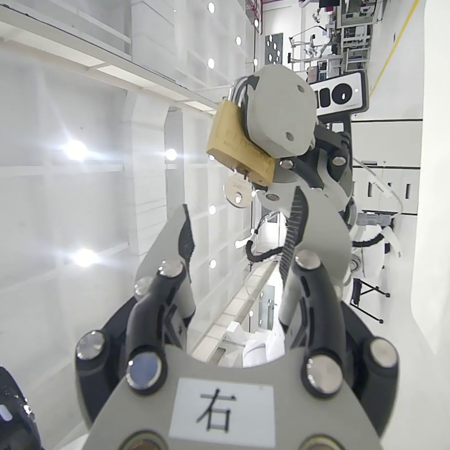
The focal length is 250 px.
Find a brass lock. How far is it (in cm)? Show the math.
Location: (237, 139)
Opposite edges: (212, 123), (275, 163)
Size in the image = √((275 − 212)² + (163 − 123)²) = 75 px
Actual size ≈ 4.4 cm
Distance from the camera = focal length × actual size ÷ size in the image = 250 × 4.4 ÷ 75 = 14.7 cm
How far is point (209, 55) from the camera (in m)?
4.608
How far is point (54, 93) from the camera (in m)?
2.451
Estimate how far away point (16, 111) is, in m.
2.163
